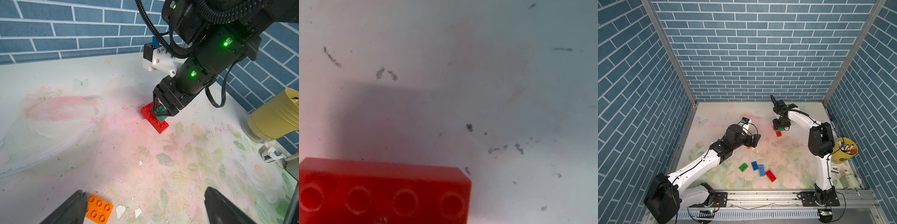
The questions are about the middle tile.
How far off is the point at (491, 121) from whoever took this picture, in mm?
Maybe 145 mm.
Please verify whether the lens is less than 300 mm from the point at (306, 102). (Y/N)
Y
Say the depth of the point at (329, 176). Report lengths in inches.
Somewhere near 3.7 in.
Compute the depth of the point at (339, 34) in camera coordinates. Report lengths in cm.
Close to 12.4 cm.
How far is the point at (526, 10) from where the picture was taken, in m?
0.143 m or so.
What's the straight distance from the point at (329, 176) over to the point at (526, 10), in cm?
I get 10.7 cm.
